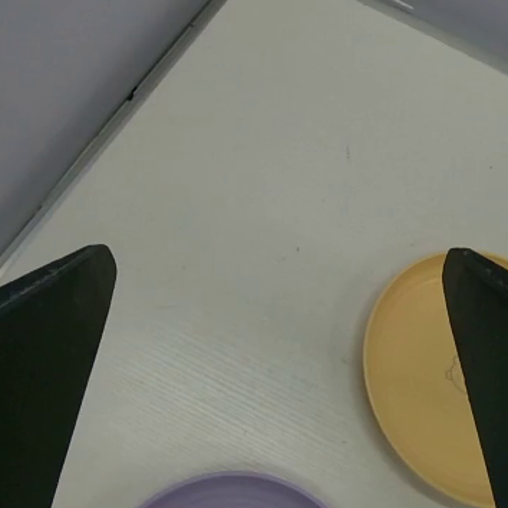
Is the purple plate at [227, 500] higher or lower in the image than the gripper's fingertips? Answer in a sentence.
The purple plate at [227, 500] is lower in the image.
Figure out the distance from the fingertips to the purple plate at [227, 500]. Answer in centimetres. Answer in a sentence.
The distance separating the purple plate at [227, 500] from the fingertips is 30.0 cm.
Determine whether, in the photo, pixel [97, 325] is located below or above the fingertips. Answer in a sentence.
Pixel [97, 325] appears below the fingertips in the photo.
